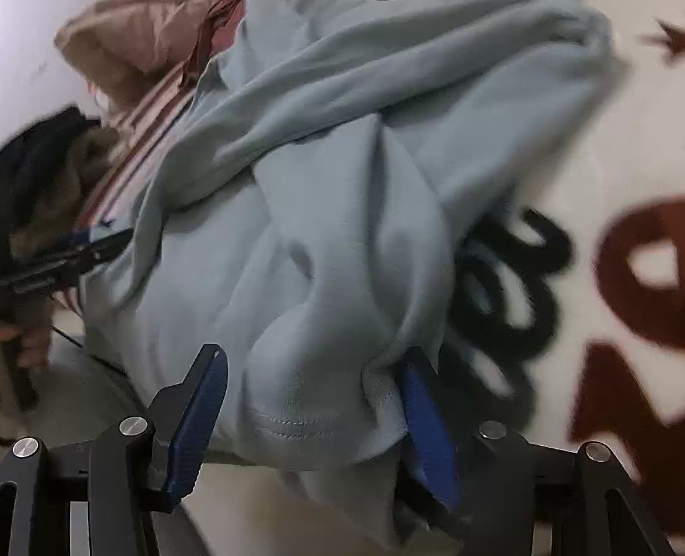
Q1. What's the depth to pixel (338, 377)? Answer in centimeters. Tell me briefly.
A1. Depth: 11.0 cm.

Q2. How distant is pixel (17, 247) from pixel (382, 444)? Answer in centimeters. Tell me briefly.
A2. About 59.6 cm, straight-line.

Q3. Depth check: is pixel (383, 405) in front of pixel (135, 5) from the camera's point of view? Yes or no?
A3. Yes.

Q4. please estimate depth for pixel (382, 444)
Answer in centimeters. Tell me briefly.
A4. Approximately 10.6 cm.

